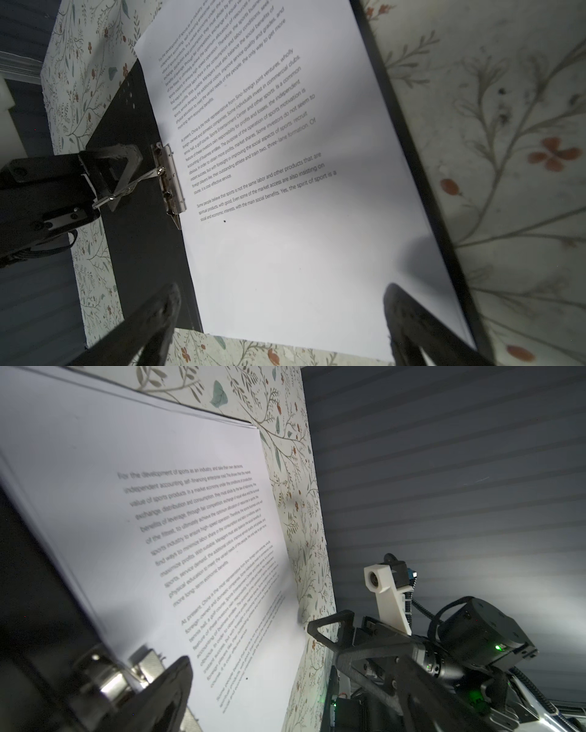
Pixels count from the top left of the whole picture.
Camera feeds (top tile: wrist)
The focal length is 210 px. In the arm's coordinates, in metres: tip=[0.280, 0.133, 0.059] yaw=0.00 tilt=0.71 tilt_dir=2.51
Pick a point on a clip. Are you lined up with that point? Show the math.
Clip: pixel (168, 180)
Where the gripper would land if it went straight down: (323, 255)
Error right in the image ≈ -0.180 m
Error up in the image ≈ 0.039 m
Image right, in the arm's axes = (cos(yaw), sin(yaw)) = (cos(0.00), sin(0.00)) = (1.000, 0.000)
Image up, in the arm's axes = (-sin(yaw), cos(yaw)) = (0.000, 1.000)
Move = error right × image right + error up × image up = -0.180 × (1.000, 0.000) + 0.039 × (0.000, 1.000) = (-0.180, 0.039) m
Goal = tip + move = (0.280, 0.133) + (-0.180, 0.039) = (0.100, 0.172) m
Distance to move = √((-0.180)² + 0.039²) = 0.184 m
Lined up (within 0.02 m)? 0.184 ≥ 0.02, so no
